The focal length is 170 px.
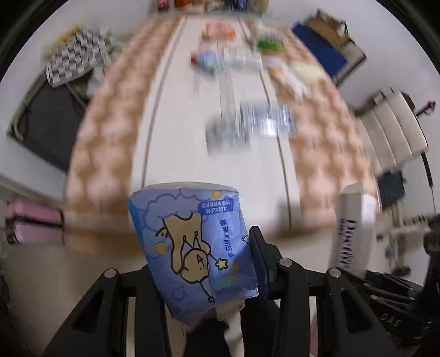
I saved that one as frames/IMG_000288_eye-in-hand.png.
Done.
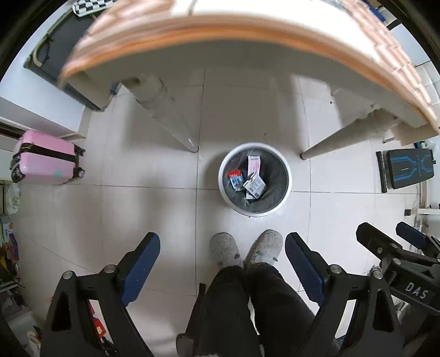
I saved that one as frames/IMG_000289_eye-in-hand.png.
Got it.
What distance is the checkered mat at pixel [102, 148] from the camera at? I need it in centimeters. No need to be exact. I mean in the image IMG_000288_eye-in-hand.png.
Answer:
24 cm
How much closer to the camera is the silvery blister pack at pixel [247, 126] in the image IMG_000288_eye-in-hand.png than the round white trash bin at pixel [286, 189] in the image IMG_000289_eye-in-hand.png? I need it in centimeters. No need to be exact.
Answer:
25 cm
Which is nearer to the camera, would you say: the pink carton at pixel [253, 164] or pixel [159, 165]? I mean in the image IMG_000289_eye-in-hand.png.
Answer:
The pink carton at pixel [253, 164]
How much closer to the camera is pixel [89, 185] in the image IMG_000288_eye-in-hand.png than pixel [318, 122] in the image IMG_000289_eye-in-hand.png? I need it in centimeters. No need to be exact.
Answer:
59 cm
